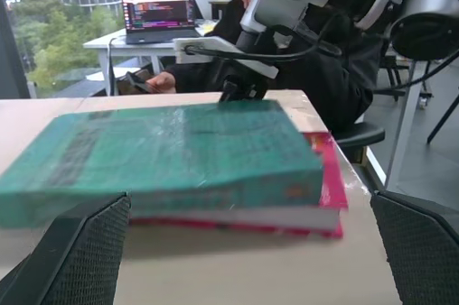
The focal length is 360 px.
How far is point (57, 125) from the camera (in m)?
0.359
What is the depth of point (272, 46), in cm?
38.5
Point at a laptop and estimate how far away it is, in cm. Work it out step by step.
Position in the image: (160, 4)
Opposite edges: (124, 13), (195, 6)
Span in the image = sqrt((195 - 124)^2 + (13 - 6)^2) = 71 px
Real span ≈ 25.3 cm
Depth = focal length * real span / span in the image = 360 * 25.3 / 71 = 128.3 cm
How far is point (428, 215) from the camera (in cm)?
7.7
